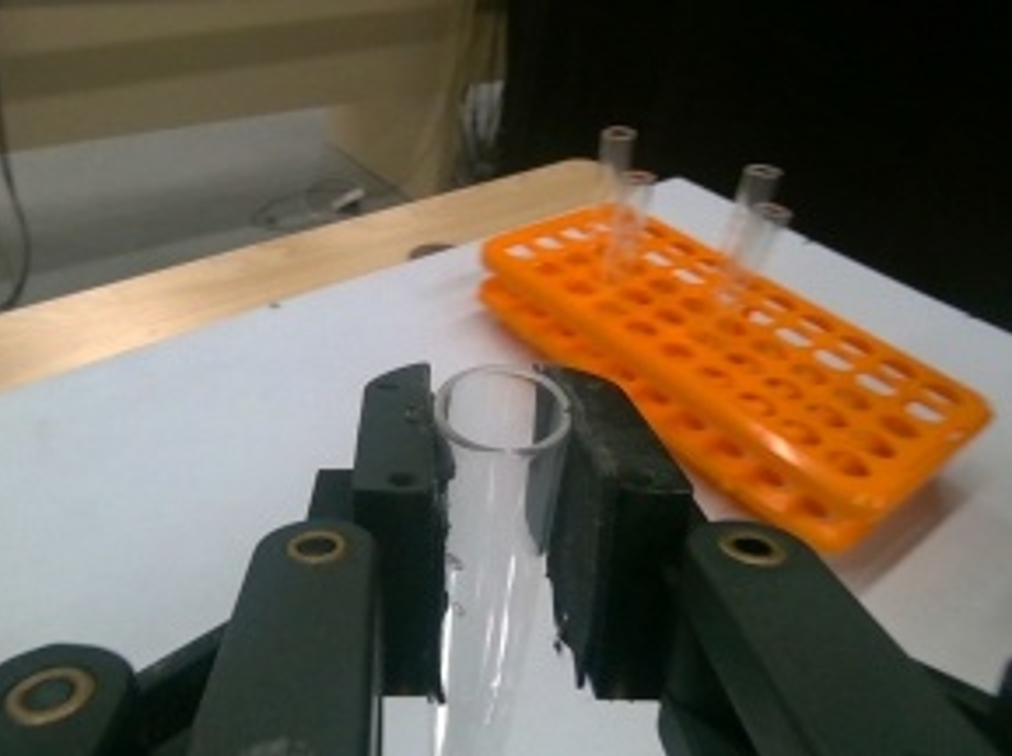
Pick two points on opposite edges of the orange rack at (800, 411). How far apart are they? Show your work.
True span ≈ 24.0 cm
Edges: (491, 242), (918, 482)
Span in the image = √((918 − 491)² + (482 − 242)²) = 490 px
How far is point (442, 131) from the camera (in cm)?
187.0
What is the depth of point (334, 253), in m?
0.543
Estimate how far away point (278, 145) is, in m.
2.253
